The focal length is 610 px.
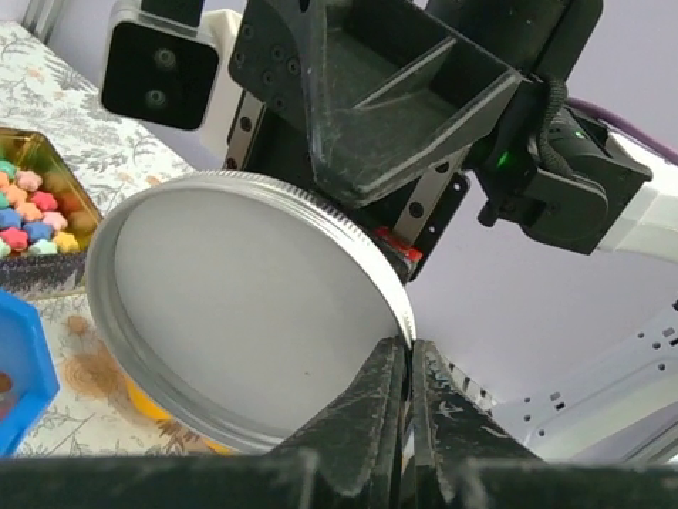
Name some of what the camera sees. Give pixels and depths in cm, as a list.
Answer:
- round silver metal lid (239, 306): 16.0 cm

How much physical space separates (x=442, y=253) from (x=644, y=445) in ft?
1.168

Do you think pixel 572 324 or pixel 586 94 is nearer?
pixel 586 94

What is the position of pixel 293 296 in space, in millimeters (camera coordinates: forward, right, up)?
(154, -11, -11)

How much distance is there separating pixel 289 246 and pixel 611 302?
714 mm

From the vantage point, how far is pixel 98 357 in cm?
55.5

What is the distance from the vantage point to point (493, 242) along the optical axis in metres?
0.786

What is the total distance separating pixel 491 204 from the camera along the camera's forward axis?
12.31 inches

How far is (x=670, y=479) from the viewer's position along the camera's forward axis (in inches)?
1.20

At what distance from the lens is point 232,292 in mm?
159

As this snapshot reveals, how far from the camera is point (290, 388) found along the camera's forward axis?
171mm

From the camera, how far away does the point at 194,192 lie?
14.2cm

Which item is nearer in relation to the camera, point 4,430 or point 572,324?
point 4,430

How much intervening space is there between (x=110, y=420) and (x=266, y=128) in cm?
35.6

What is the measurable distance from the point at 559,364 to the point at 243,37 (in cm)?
71.2

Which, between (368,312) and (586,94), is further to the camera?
(586,94)

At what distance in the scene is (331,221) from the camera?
0.137m

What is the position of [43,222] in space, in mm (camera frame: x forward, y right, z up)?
(611, -273, 29)
